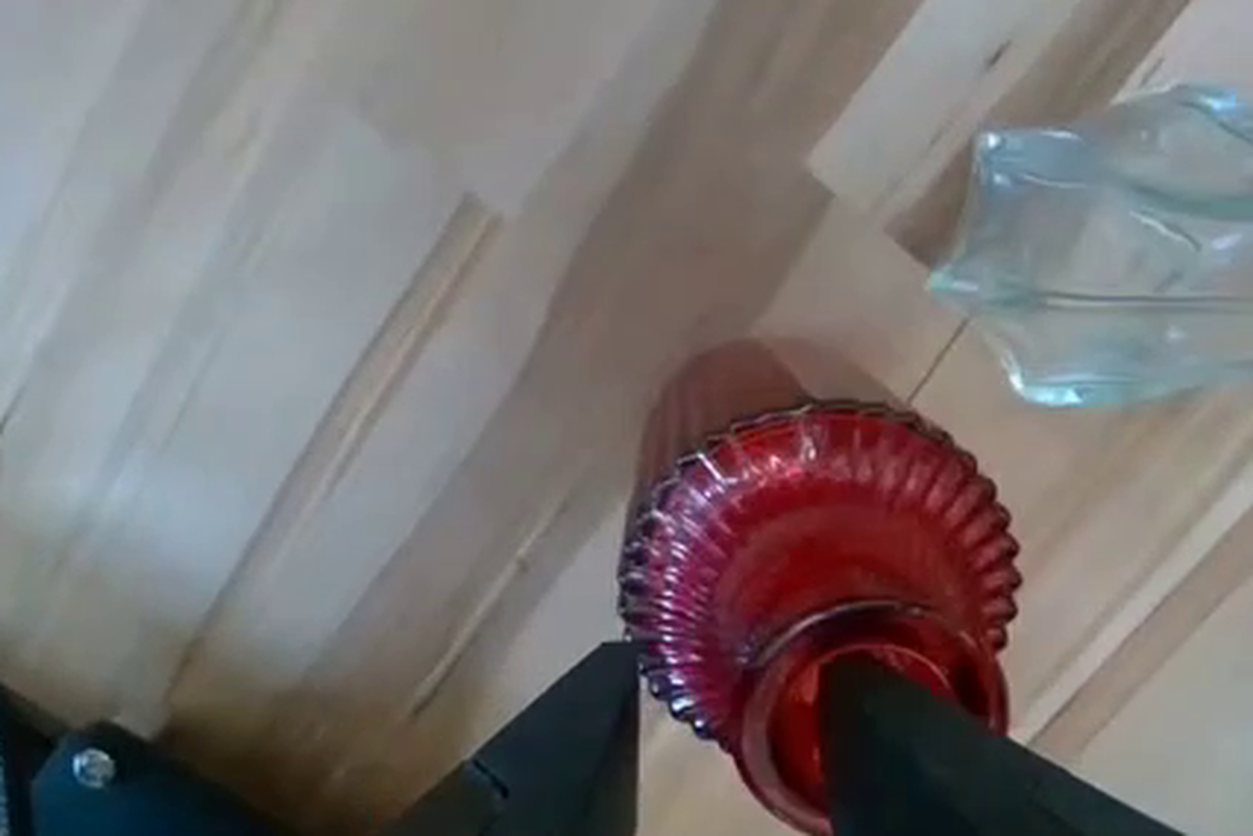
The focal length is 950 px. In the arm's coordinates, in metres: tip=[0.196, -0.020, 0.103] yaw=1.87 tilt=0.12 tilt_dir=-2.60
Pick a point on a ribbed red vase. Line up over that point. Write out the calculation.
Ribbed red vase: at (820, 547)
Where the gripper would land: (742, 687)
Offset right in the picture ≈ 0.010 m
Offset up in the picture ≈ 0.014 m
Picture right, in the arm's axes = (cos(yaw), sin(yaw)) = (cos(1.87), sin(1.87)) = (-0.295, 0.956)
Picture up, in the arm's axes = (-sin(yaw), cos(yaw)) = (-0.956, -0.295)
Move = offset right × picture right + offset up × picture up = 0.010 × (-0.295, 0.956) + 0.014 × (-0.956, -0.295) = (-0.016, 0.005) m
New position = tip + move = (0.196, -0.020) + (-0.016, 0.005) = (0.180, -0.015) m
Length of the move = √((-0.016)² + 0.005²) = 0.017 m
Already lined up (within 0.02 m)? 0.017 < 0.02, so yes
